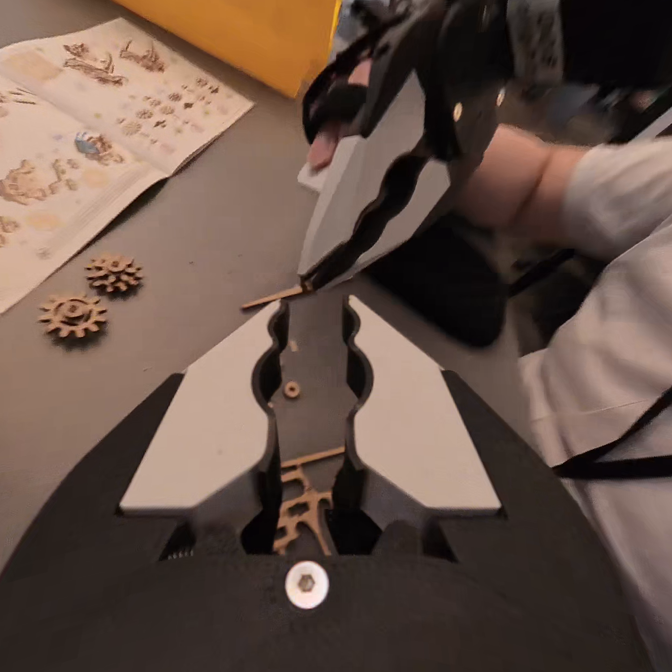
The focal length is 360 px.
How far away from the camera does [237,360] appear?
0.321ft

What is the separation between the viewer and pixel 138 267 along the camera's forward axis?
0.212m

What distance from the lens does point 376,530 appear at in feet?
0.672

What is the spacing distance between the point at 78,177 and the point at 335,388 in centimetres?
21.5

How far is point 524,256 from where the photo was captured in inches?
81.38

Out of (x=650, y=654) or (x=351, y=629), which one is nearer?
(x=351, y=629)

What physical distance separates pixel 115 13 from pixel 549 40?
38.9 cm

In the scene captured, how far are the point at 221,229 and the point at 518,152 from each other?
33.1 centimetres

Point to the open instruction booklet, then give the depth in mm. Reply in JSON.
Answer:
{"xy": [28, 145], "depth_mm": 214}

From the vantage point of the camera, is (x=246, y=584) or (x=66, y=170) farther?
(x=66, y=170)

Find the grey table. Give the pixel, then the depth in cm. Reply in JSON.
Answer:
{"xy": [213, 201], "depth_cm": 27.4}

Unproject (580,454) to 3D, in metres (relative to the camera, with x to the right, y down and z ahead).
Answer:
(0.208, 0.101, 0.322)

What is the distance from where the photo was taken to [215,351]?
0.332 ft

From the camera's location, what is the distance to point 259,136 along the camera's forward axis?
0.341 metres

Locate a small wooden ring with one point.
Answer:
[292, 389]

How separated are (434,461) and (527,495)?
17mm

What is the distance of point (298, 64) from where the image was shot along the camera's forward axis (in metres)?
0.368

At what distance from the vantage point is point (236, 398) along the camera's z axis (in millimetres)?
86

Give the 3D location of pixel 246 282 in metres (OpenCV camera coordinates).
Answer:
(-0.064, -0.039, 0.252)

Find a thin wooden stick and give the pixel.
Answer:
(270,298)
